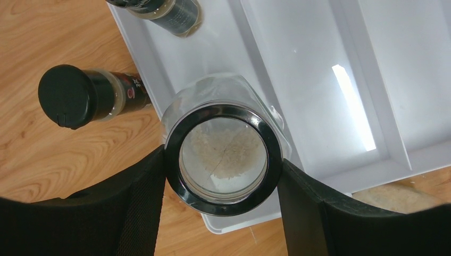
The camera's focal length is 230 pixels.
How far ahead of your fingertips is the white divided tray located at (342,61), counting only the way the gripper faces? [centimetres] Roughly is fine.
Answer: about 10 cm
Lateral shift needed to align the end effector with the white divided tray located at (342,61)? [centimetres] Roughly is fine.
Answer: right by 10 cm
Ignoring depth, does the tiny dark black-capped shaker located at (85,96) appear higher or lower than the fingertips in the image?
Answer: higher
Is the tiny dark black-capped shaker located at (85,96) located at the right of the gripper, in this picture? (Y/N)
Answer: N
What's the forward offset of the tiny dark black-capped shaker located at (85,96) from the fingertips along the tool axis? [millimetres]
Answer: about 25 mm
